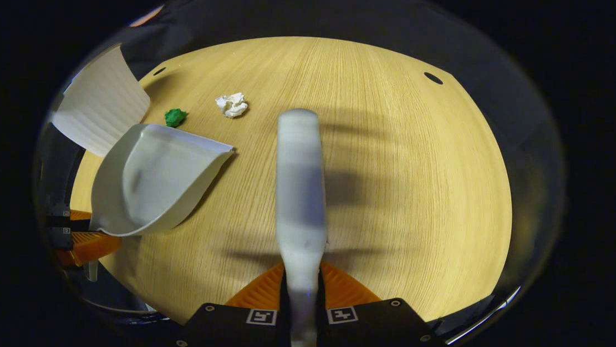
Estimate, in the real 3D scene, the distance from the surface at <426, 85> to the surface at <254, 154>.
Approx. 32.5 cm.
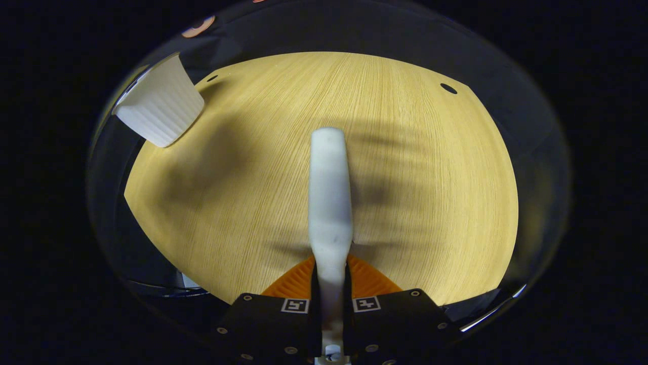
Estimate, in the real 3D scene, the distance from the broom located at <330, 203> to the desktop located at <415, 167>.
Approx. 12.6 cm.
